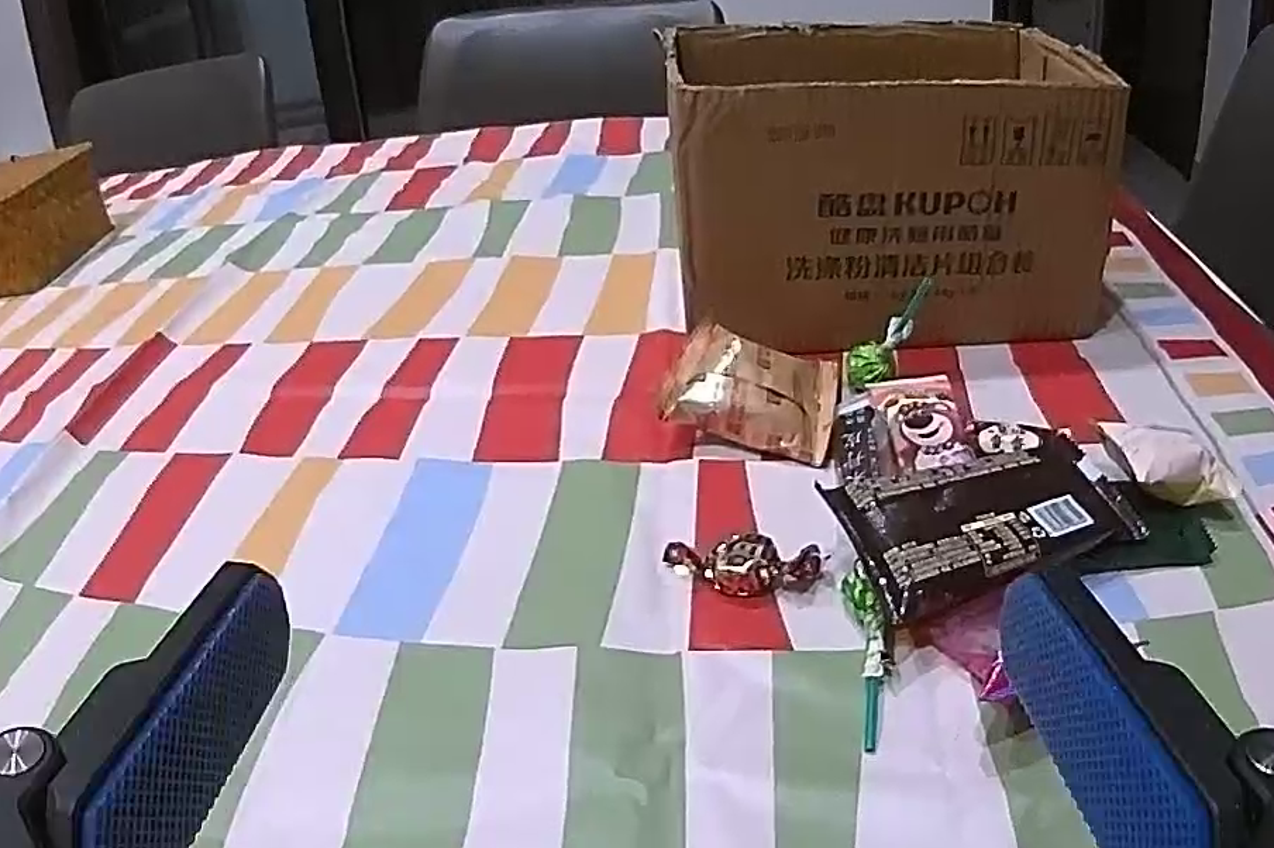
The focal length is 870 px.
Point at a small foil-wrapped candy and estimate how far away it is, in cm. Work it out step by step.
Location: (743, 564)
Edges: (668, 565), (823, 565)
Size in the image = 823 - 668 = 155 px
Real size: about 6.1 cm
Depth = focal length * real size / size in the image = 870 * 6.1 / 155 = 34.2 cm
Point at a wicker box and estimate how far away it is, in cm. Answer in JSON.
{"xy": [0, 227], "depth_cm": 62.1}
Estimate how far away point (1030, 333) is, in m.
0.450
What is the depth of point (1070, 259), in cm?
42.3
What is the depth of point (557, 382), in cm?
46.1
